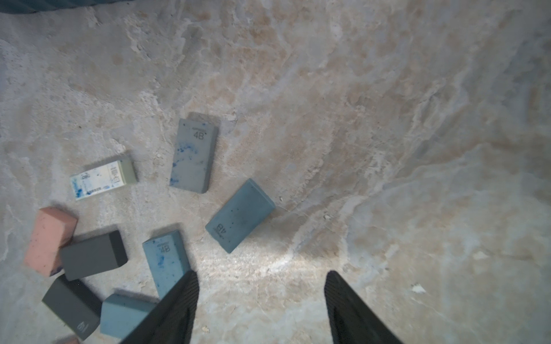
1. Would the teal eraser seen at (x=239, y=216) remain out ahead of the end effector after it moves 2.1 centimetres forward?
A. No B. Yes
B
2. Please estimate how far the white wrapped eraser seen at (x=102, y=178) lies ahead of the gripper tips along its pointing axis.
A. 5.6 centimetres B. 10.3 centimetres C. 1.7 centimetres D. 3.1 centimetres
A
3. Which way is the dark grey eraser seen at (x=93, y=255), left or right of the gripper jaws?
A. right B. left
B
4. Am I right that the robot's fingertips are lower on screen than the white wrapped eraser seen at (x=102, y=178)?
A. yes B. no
A
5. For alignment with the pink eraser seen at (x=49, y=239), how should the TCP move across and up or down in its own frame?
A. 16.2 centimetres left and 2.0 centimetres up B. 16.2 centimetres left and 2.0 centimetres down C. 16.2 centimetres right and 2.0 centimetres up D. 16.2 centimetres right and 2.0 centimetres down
B
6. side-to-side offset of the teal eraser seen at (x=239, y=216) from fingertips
1.7 centimetres left
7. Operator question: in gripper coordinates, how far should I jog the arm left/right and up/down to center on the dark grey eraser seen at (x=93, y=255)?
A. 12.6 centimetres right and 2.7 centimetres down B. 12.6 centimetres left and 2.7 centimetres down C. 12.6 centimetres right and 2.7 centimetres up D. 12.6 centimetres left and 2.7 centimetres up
B
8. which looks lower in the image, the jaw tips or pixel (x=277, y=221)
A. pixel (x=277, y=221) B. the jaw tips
B
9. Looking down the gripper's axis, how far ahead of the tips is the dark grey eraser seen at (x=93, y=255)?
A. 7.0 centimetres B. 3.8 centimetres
B
